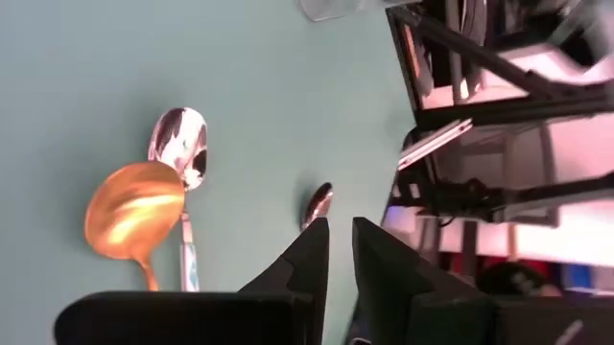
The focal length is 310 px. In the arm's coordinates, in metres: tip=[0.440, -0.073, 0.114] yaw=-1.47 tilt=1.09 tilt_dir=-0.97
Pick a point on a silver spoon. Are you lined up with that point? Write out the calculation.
Silver spoon: at (180, 145)
Going straight down, the gripper lands at: (171, 222)
Gap right in the picture ≈ 0.004 m
Gap up in the picture ≈ 0.041 m
Picture right, in the arm's axes = (cos(yaw), sin(yaw)) = (cos(-1.47), sin(-1.47)) = (0.101, -0.995)
Picture up, in the arm's axes = (-sin(yaw), cos(yaw)) = (0.995, 0.101)
Move = gap right * picture right + gap up * picture up = 0.004 * (0.101, -0.995) + 0.041 * (0.995, 0.101) = (0.041, 0.000) m
New position = tip + move = (0.440, -0.073) + (0.041, 0.000) = (0.481, -0.073) m
Length of the move = sqrt(0.041^2 + 0.000^2) = 0.041 m
Lined up (within 0.02 m)? 0.041 >= 0.02, so no
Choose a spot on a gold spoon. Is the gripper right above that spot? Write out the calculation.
Gold spoon: at (132, 207)
Going straight down, the gripper lands at: (171, 222)
Gap right in the picture ≈ -0.022 m
Gap up in the picture ≈ 0.008 m
Picture right, in the arm's axes = (cos(yaw), sin(yaw)) = (cos(-1.47), sin(-1.47)) = (0.101, -0.995)
Picture up, in the arm's axes = (-sin(yaw), cos(yaw)) = (0.995, 0.101)
Move = gap right * picture right + gap up * picture up = -0.022 * (0.101, -0.995) + 0.008 * (0.995, 0.101) = (0.006, 0.023) m
New position = tip + move = (0.440, -0.073) + (0.006, 0.023) = (0.446, -0.050) m
Length of the move = sqrt(0.006^2 + 0.023^2) = 0.024 m
Lined up (within 0.02 m)? 0.024 >= 0.02, so no
